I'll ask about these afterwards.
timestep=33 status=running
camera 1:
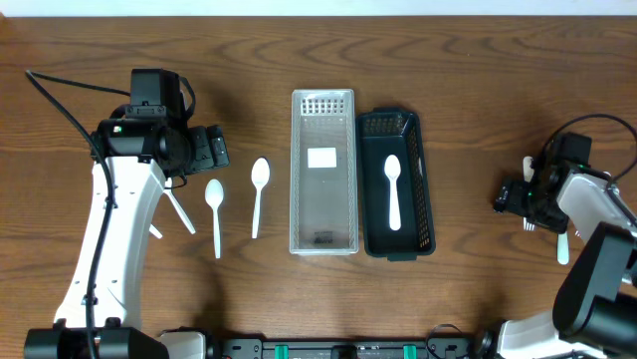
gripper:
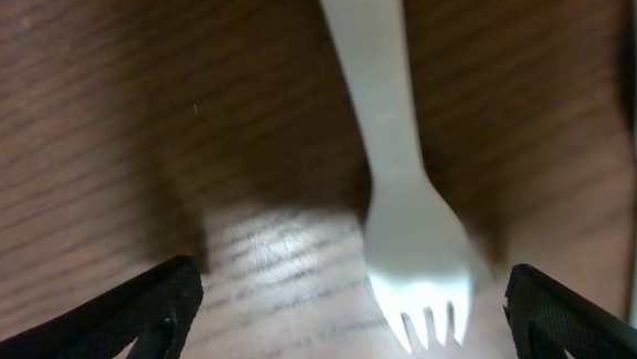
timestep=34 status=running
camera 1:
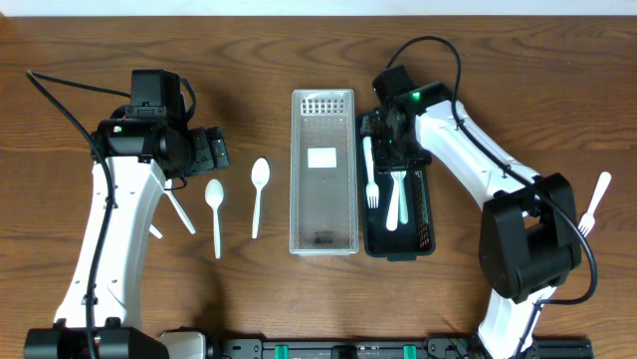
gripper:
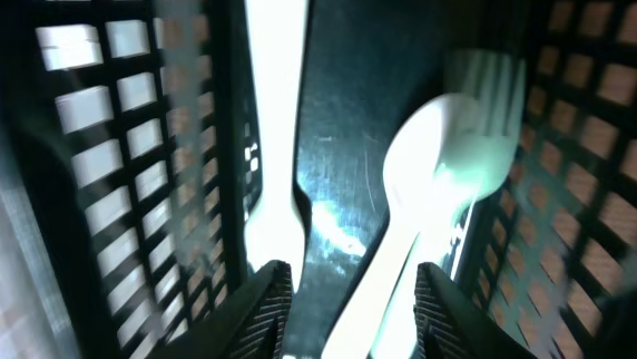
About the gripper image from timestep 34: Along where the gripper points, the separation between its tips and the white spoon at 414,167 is 5 centimeters.
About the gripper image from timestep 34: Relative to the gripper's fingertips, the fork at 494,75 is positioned 5 centimeters to the right, 5 centimeters up and 5 centimeters forward.
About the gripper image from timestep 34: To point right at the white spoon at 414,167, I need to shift 2 centimeters to the right and 1 centimeter up.
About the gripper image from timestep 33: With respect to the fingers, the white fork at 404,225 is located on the right.
